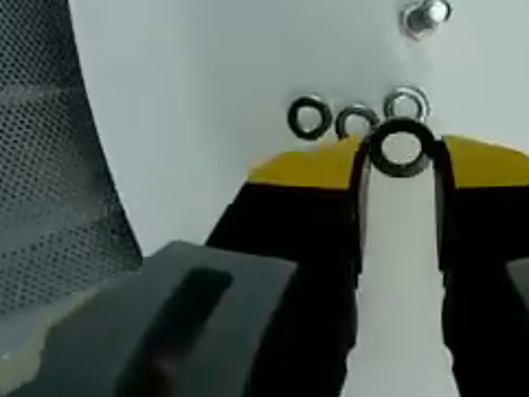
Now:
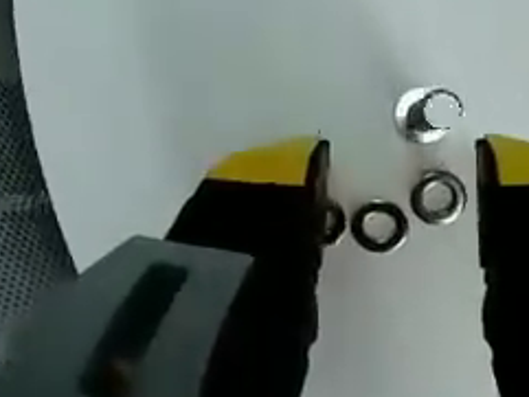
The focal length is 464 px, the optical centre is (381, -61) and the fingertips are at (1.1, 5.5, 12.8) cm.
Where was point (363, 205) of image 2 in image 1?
[345, 107]
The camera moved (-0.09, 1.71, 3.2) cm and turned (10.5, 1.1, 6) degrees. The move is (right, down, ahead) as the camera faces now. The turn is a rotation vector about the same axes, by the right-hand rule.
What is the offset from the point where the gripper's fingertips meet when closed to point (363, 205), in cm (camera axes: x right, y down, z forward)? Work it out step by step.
Same point in image 1: (345, 107)
Lens distortion: too large to triangulate
Depth ≈ 14.4 cm
Right of the camera ≈ -0.7 cm
Down from the camera ≈ 9.4 cm
From the fingertips = (right, down, depth) - fingertips = (-0.7, 9.4, 14.4) - (1.1, 5.5, 12.8) = (-1.8, 3.9, 1.6) cm
Is that point where the fingertips would close? no
